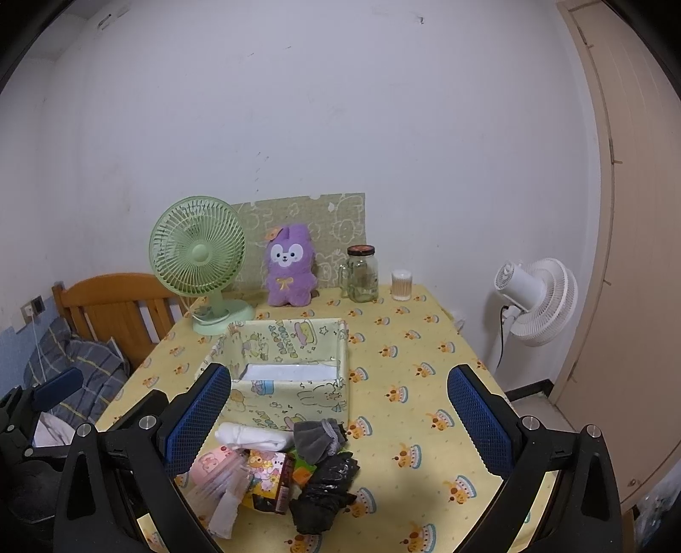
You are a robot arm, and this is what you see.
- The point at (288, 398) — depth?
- The point at (288, 398) sits about 0.292m away.
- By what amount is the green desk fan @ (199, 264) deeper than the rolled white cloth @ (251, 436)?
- By about 0.219m.
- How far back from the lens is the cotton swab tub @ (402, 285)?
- It's about 0.680m away.
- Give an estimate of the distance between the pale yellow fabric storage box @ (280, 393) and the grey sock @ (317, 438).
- Best guess: 0.069m.
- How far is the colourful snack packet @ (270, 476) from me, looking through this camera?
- That's 0.224m.
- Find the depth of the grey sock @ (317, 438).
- The camera is 0.258m from the grey sock @ (317, 438).
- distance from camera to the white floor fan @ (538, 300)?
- The camera is 0.617m from the white floor fan @ (538, 300).
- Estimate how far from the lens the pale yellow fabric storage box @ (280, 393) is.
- That's 0.289m.
